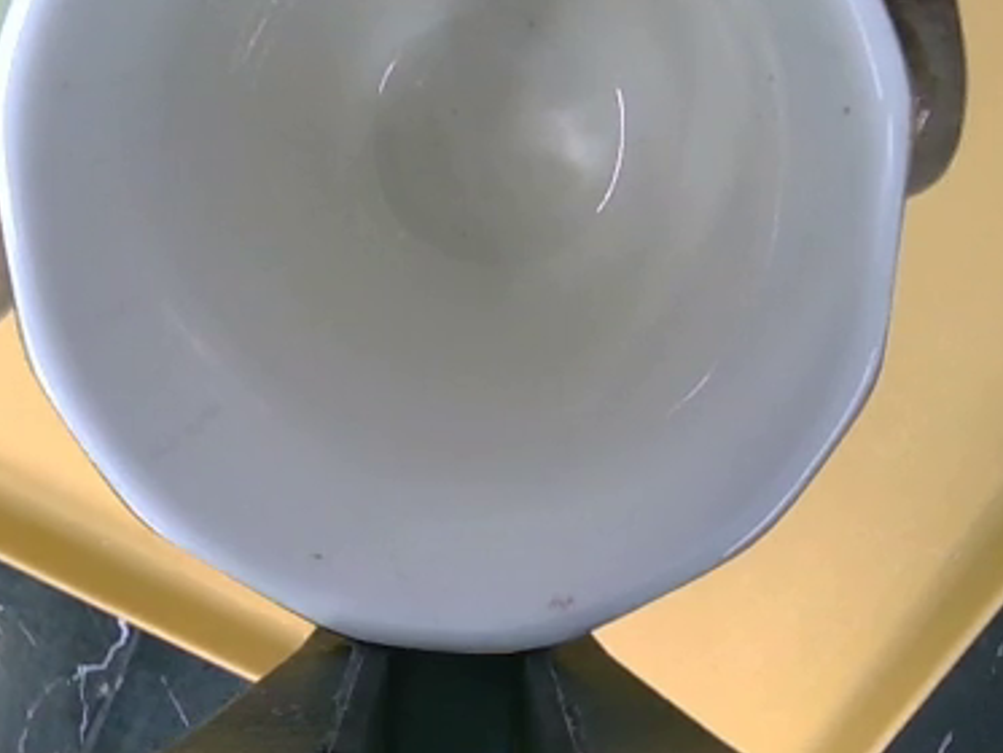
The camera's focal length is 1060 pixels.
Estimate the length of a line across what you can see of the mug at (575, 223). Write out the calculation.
Actual span ≈ 7.9 cm
Edges: (4, 223), (899, 223)
Apparent span = 899 - 4 = 895 px
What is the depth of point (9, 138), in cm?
9.2
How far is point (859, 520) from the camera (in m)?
0.217
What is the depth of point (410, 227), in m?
0.112
